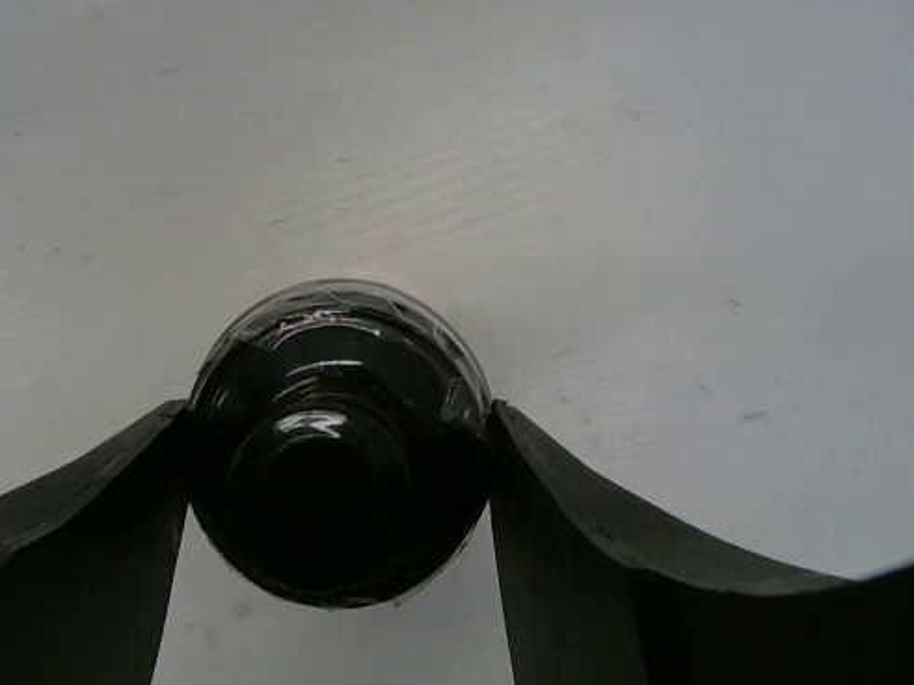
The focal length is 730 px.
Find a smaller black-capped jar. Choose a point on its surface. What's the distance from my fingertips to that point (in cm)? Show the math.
Where the fingertips would meet: pixel (342, 422), depth ≈ 14.9 cm
Smaller black-capped jar: pixel (341, 402), depth ≈ 12.3 cm
Forward = object depth − fingertip depth = 12.3 − 14.9 = -2.6 cm
Right of the fingertips ≈ 0.1 cm
Down from the fingertips ≈ -0.6 cm
Straight-line distance = √(forward² + right² + down²) = √((-2.6)² + 0.1² + (-0.6)²) = 2.7 cm
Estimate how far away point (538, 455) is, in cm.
11.4
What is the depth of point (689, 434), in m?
0.234
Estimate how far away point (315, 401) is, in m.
0.123
